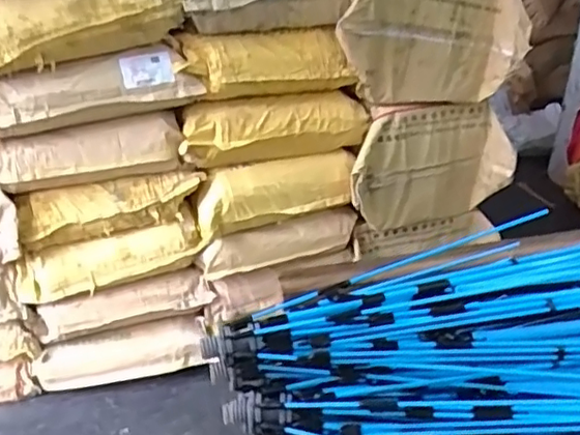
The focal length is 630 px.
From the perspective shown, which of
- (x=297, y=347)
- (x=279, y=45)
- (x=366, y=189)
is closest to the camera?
(x=297, y=347)

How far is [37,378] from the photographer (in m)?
1.41

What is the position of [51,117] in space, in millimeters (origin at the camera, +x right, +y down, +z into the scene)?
(-462, -193, 1190)

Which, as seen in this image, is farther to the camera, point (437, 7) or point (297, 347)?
point (437, 7)

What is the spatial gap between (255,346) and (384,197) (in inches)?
44.50

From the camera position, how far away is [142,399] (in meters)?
1.44

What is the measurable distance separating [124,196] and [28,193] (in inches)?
7.72

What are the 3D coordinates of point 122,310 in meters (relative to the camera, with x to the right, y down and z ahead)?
(-0.379, 0.209, 1.409)

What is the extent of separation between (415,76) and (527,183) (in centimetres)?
136.2

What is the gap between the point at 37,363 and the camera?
1392 millimetres

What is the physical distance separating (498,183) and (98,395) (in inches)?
42.01

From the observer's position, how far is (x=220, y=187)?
1392 millimetres

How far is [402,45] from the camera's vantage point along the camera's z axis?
4.252ft

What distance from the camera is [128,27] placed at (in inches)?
45.82

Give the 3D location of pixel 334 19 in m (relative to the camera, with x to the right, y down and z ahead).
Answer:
(0.093, -0.420, 1.320)

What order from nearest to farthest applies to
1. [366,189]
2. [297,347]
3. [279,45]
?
[297,347]
[279,45]
[366,189]

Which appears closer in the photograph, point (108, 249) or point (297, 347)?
point (297, 347)

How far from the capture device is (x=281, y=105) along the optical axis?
135.2 centimetres

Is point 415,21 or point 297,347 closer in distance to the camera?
point 297,347

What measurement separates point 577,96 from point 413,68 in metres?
1.12

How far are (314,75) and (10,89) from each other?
23.92 inches

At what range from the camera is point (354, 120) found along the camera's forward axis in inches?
55.08

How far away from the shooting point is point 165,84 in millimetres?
1239
